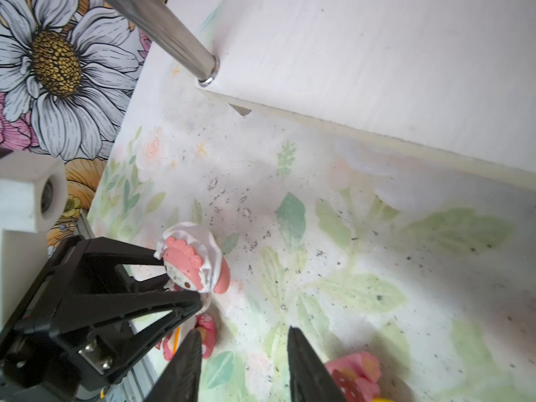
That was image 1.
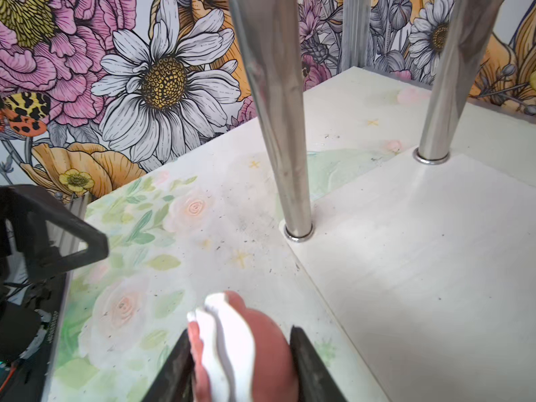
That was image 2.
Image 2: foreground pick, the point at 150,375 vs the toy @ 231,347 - the toy @ 231,347
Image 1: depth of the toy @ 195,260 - 13.5 centimetres
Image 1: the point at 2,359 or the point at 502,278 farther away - the point at 502,278
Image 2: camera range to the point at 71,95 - 39.7 centimetres
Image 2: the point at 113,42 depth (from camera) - 38.8 centimetres
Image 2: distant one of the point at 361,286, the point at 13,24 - the point at 13,24
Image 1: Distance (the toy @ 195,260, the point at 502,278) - 18.2 centimetres
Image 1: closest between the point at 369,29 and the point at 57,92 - the point at 369,29
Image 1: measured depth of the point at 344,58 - 15.4 centimetres
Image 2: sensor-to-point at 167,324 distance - 26.2 centimetres
